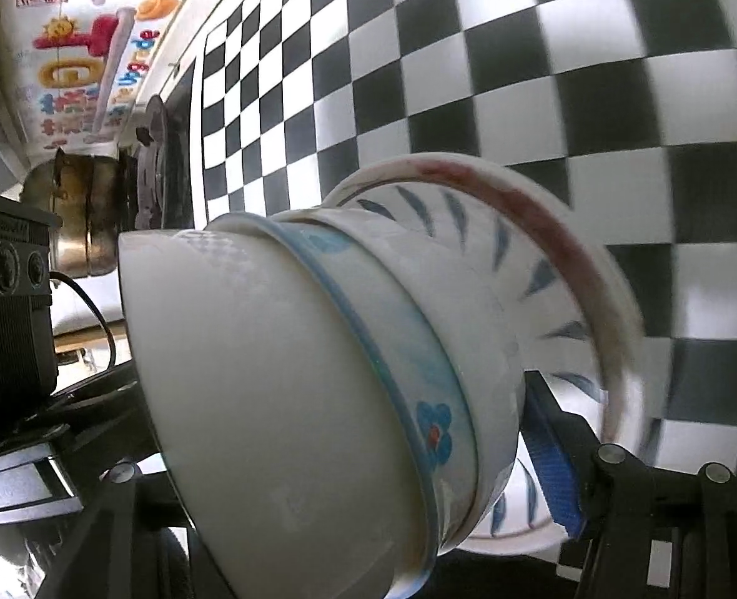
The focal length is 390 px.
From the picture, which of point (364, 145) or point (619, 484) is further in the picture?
point (364, 145)

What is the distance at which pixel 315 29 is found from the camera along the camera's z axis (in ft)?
0.909

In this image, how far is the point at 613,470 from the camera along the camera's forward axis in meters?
0.072

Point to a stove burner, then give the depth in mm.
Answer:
(151, 165), 603 mm

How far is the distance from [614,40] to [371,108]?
0.544ft

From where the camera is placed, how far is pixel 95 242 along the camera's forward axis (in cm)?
68.5

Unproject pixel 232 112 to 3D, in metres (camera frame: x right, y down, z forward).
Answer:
(-0.164, -0.212, 0.396)

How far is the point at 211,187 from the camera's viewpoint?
17.74 inches

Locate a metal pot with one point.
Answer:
[76,209]

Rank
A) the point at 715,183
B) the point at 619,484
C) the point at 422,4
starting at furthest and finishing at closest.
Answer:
the point at 422,4 → the point at 715,183 → the point at 619,484

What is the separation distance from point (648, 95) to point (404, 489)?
18.0 cm

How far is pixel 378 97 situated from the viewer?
239mm

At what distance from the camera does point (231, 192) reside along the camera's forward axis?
41.7 cm

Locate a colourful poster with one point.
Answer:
(89,40)

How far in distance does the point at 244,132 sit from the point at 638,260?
0.388 meters

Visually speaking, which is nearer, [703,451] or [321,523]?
[321,523]

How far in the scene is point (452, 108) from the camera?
7.86 inches

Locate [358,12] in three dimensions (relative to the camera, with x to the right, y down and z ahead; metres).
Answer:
(-0.014, -0.215, 0.236)

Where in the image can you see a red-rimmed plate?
[545, 253]

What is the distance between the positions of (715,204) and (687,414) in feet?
0.327

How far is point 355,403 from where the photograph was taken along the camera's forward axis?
80 mm
